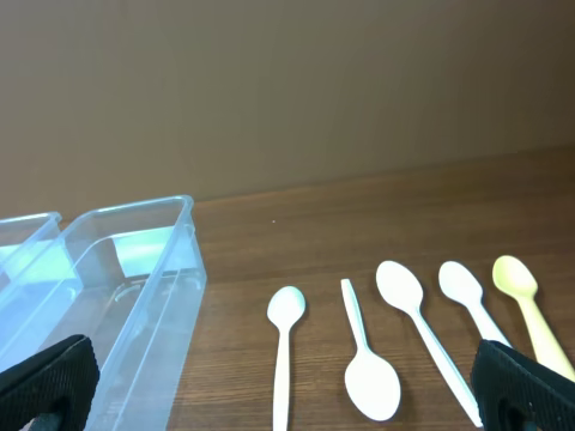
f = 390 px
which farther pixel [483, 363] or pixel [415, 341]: Pixel [415, 341]
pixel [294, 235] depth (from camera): 49.5 centimeters
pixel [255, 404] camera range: 28.9 centimeters
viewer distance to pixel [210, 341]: 35.4 centimeters
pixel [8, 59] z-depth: 54.7 centimeters
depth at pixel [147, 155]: 61.5 centimeters
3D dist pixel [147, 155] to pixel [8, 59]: 22.9 centimeters
